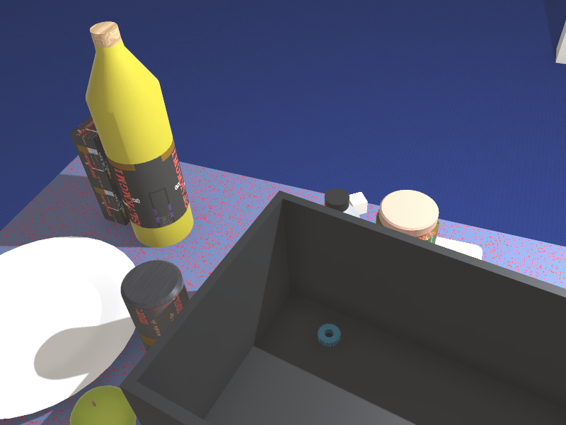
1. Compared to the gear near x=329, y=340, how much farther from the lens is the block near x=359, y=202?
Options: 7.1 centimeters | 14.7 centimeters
14.7 centimeters
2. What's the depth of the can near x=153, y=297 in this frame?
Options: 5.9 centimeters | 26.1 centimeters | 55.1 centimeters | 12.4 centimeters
55.1 centimeters
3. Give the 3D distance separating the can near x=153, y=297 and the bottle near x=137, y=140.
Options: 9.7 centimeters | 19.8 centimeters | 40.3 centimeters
19.8 centimeters
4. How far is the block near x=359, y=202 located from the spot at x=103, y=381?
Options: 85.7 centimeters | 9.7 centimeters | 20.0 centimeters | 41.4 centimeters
41.4 centimeters
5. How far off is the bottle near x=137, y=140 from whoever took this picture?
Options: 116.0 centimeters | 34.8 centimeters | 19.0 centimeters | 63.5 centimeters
63.5 centimeters
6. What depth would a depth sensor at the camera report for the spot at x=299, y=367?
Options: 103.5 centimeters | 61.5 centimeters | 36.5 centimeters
61.5 centimeters
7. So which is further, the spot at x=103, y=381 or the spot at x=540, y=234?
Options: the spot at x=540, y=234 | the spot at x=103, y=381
the spot at x=540, y=234
